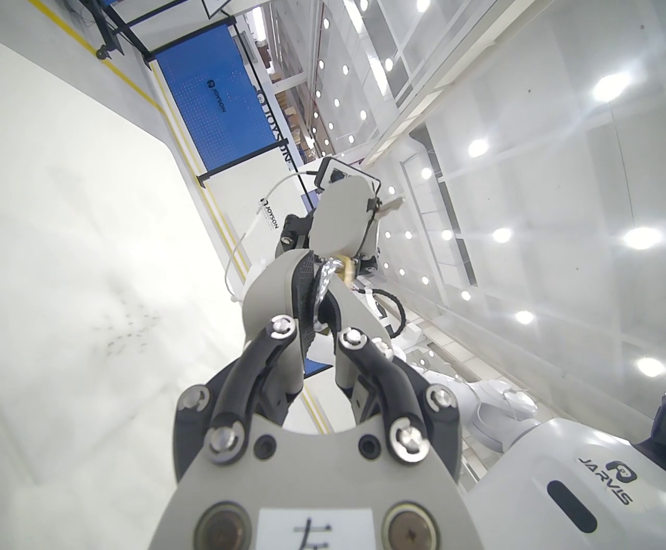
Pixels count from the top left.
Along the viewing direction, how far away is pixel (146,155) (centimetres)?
48 centimetres
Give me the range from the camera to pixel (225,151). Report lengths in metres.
3.00 metres
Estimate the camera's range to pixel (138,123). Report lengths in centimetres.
201 centimetres
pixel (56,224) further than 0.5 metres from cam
nope
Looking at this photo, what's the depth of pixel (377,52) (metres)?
4.35 metres
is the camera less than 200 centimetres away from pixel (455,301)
nope
